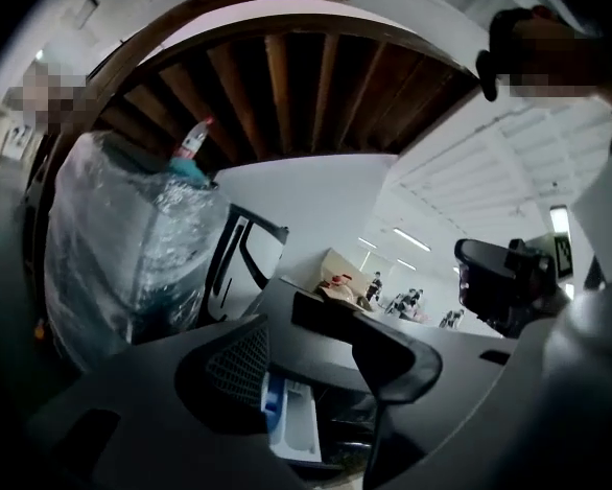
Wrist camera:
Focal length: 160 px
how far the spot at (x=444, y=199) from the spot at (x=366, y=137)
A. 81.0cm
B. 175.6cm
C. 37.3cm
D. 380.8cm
B
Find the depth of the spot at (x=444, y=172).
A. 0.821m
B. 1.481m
B
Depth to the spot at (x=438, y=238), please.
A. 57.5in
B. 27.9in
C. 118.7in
C
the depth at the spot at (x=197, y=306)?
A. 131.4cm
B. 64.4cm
B
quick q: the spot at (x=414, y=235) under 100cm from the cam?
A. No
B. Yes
A
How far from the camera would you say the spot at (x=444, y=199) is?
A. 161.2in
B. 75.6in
B
